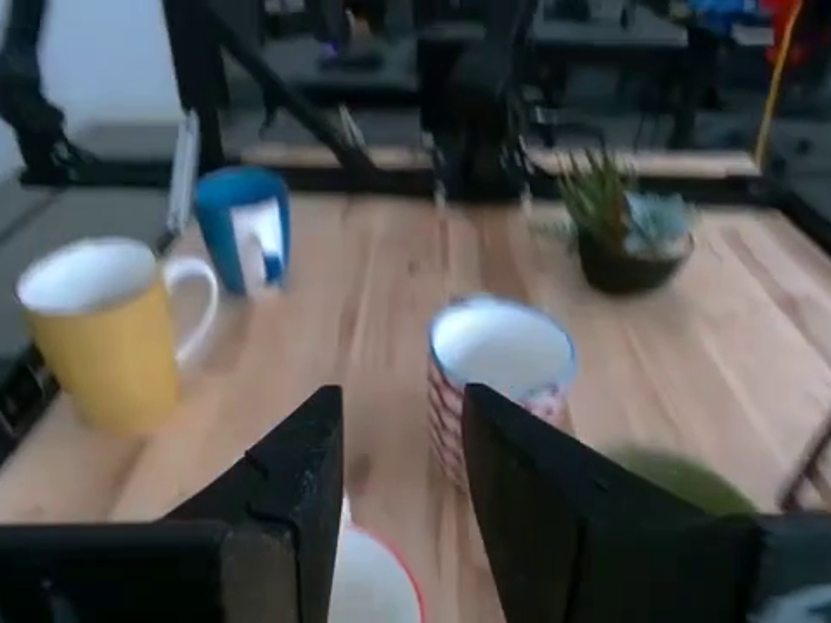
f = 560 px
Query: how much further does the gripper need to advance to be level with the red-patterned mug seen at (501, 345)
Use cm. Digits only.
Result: 24
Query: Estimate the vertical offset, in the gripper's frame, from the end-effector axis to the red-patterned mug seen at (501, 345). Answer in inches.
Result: down 4
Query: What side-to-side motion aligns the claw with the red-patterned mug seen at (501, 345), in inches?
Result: right 3
